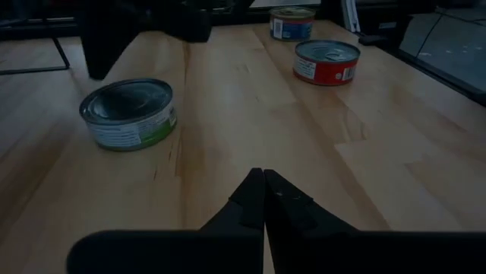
[request] how wide the red-labelled tin near (326, 57) is?
1: 2.4 cm 2: 4.2 cm 3: 7.4 cm
[reply] 3
[request] depth from camera for the red-labelled tin near (326, 57)
1: 30.3 cm 2: 142.4 cm 3: 65.7 cm
[reply] 1
